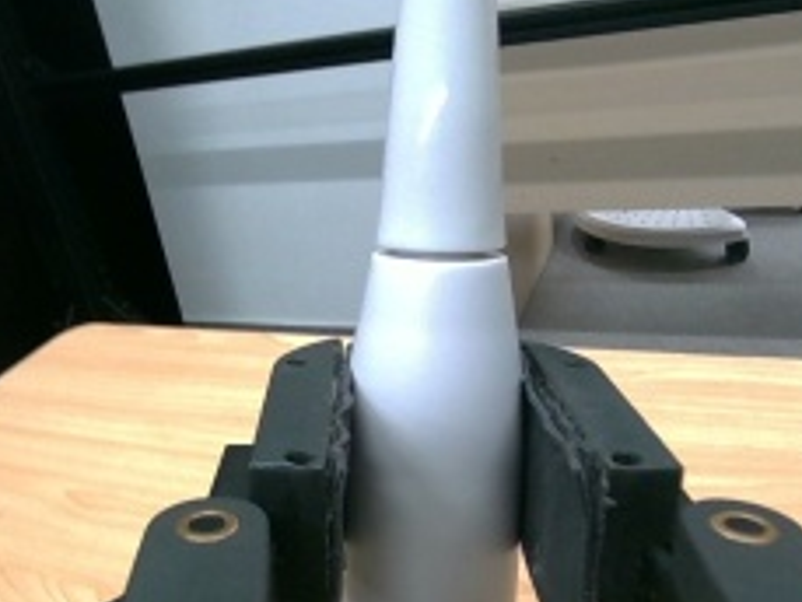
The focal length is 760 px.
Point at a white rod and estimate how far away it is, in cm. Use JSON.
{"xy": [432, 516], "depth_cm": 9.4}
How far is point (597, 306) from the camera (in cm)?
163.1
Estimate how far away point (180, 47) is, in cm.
146.7
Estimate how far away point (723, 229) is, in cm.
164.4
